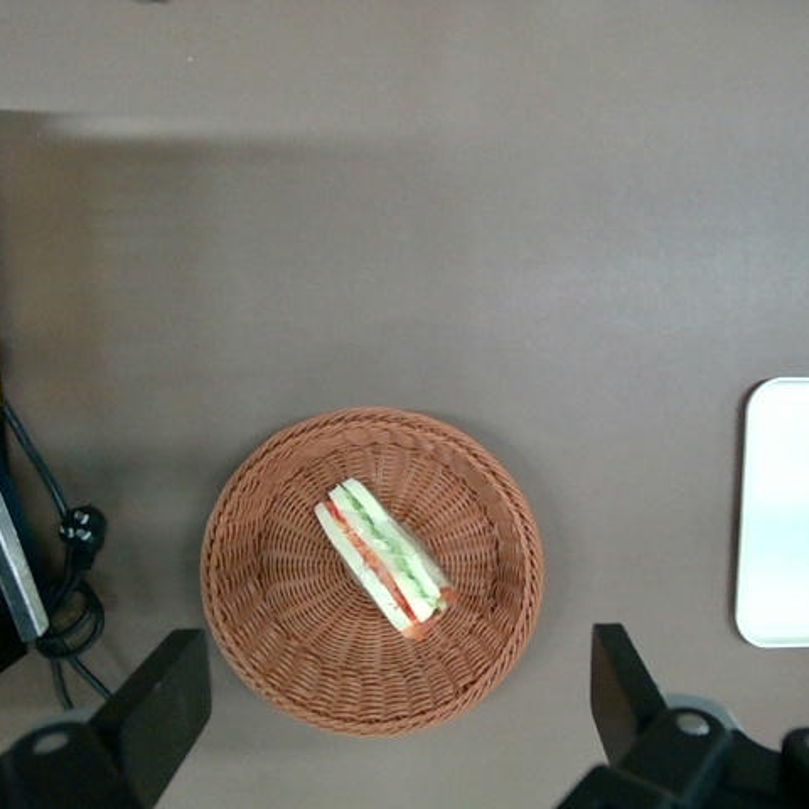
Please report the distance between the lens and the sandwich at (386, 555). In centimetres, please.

52.7

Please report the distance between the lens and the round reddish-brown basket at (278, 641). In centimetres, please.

59.7

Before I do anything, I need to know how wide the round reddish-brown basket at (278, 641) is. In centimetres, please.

29.0

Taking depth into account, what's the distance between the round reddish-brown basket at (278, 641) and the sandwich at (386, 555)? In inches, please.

6.3

